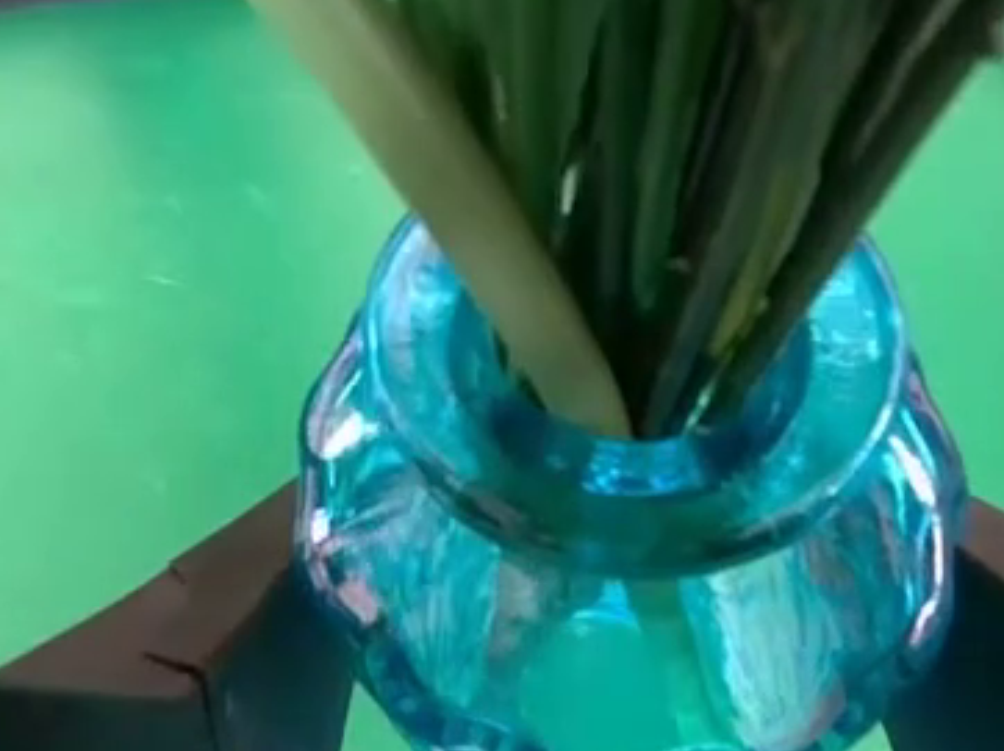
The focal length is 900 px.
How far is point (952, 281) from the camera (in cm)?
27.2
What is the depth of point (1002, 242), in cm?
27.9
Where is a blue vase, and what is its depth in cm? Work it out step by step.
Location: (639, 616)
Edges: (297, 528), (948, 559)
Span in the image = √((948 - 297)² + (559 - 528)²) = 652 px
Actual span ≈ 5.4 cm
Distance = focal length · actual span / span in the image = 900 · 5.4 / 652 = 7.5 cm
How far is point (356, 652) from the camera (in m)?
0.076
